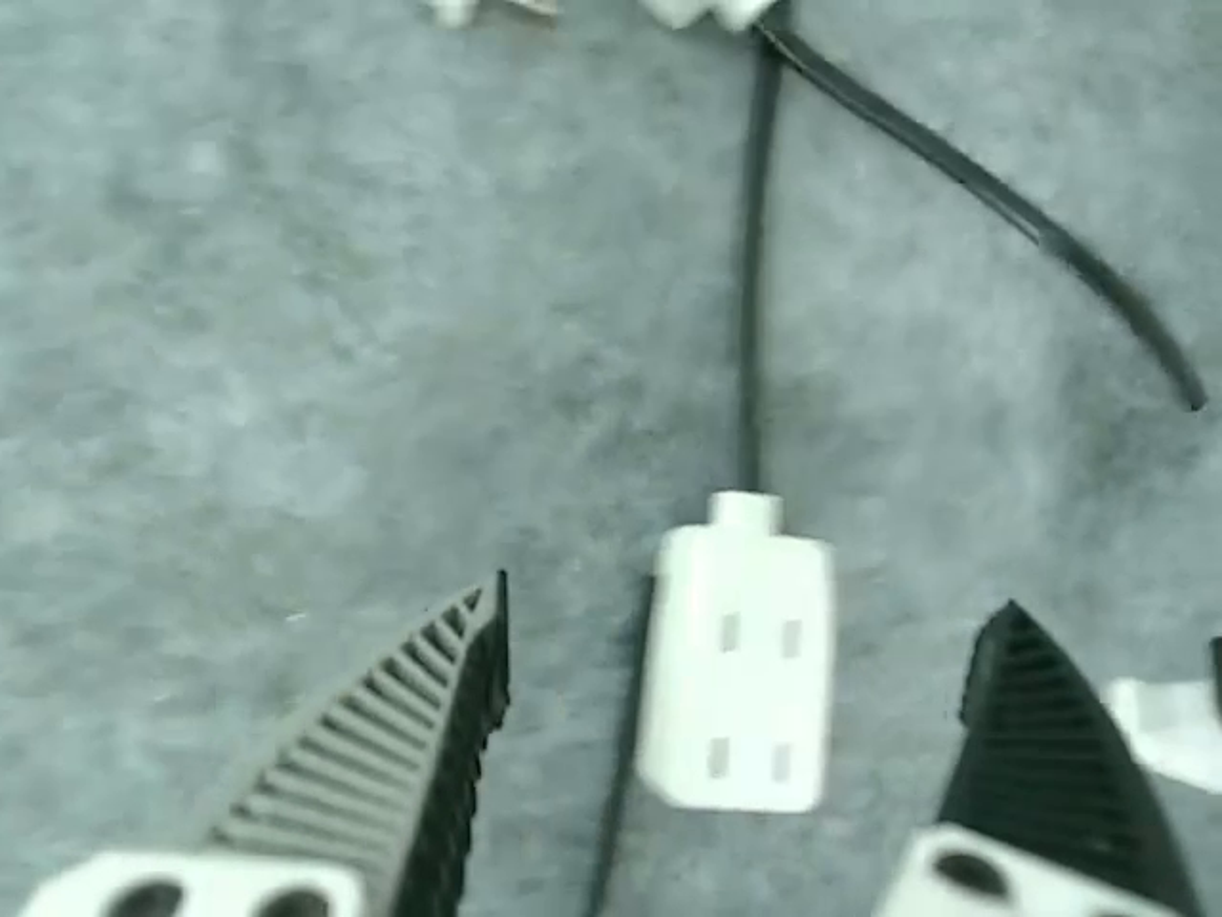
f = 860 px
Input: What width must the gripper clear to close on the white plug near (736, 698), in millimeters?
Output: I'd put it at 33 millimeters.
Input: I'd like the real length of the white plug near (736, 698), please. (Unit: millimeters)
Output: around 56 millimeters
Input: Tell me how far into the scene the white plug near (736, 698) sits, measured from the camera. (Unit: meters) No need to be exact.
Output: The white plug near (736, 698) sits about 0.15 meters away.
